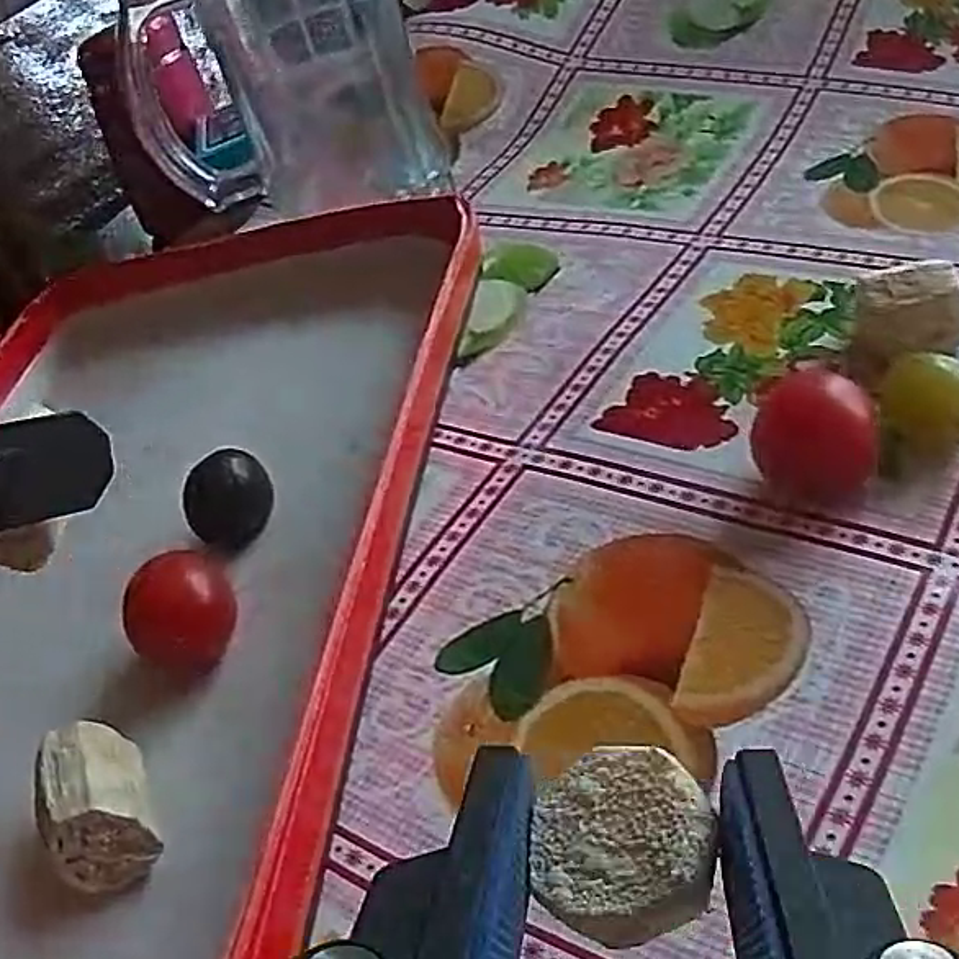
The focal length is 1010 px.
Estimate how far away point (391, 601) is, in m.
0.256
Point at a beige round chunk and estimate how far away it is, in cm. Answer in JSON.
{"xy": [624, 841], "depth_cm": 11.7}
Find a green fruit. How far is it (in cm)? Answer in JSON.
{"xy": [933, 400], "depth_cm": 24.5}
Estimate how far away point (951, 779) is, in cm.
19.1
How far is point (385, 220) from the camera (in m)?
0.362
